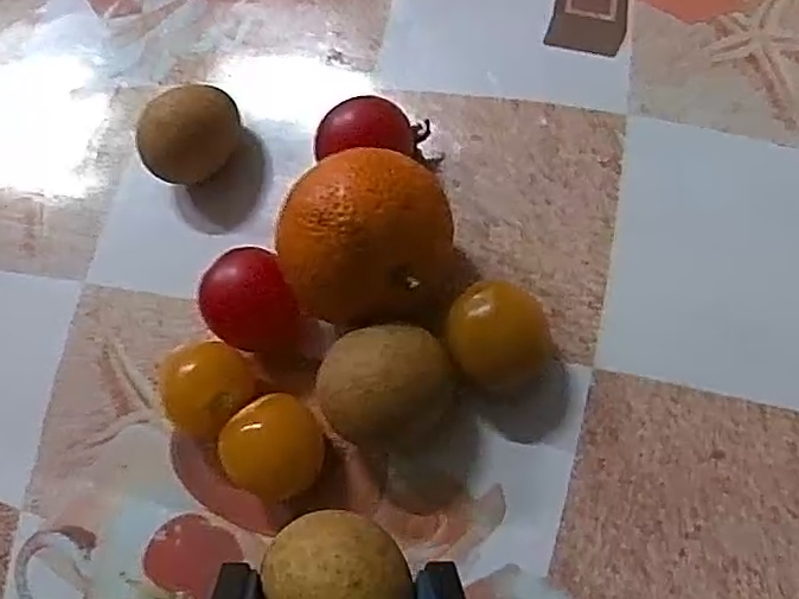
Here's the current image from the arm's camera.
### Discarding the one that sits higher in the picture, which of the tangerine at pixel column 366, row 229 or the brown round fruit at pixel column 334, row 578 is kept?
(a) the tangerine (b) the brown round fruit
b

### If paint floods the photo upward from the bottom, does the brown round fruit at pixel column 334, row 578 stay clear of it longer than the tangerine at pixel column 366, row 229?
(a) no (b) yes
a

